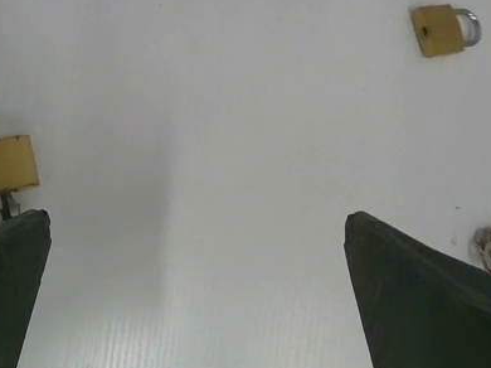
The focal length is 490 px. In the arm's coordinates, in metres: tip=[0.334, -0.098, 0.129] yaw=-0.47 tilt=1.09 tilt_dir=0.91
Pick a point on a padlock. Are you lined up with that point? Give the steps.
Padlock: at (437, 28)
Where the gripper would land if lowered vertically: (123, 235)
Offset right in the image ≈ 0.217 m
Offset up in the image ≈ 0.147 m
Image right, in the arm's axes = (cos(yaw), sin(yaw)) = (cos(-0.47), sin(-0.47)) = (0.892, -0.453)
Image up, in the arm's axes = (-sin(yaw), cos(yaw)) = (0.453, 0.892)
Move = offset right × image right + offset up × image up = 0.217 × (0.892, -0.453) + 0.147 × (0.453, 0.892) = (0.260, 0.033) m
Goal = tip + move = (0.334, -0.098) + (0.260, 0.033) = (0.594, -0.065) m
Length of the move = √(0.260² + 0.033²) = 0.262 m
Lined up (within 0.02 m)? 0.262 ≥ 0.02, so no
